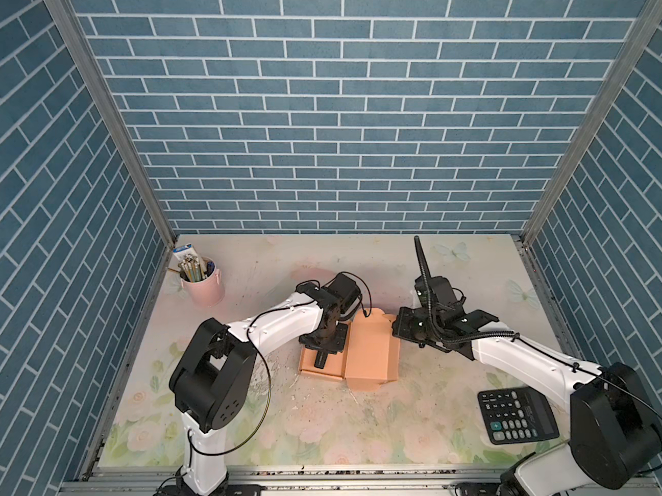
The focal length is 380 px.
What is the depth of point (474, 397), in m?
0.900
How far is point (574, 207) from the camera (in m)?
1.043
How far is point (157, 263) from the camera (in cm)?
121.6
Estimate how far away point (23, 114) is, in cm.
68.5
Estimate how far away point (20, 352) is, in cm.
67.0
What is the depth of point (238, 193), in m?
1.140
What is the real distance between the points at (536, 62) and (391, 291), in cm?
66.0
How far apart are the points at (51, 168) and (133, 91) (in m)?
0.289
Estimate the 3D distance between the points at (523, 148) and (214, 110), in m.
0.825
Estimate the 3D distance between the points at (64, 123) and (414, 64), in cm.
77.2
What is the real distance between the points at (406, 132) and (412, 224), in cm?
33.4
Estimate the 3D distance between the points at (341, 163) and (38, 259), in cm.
73.4
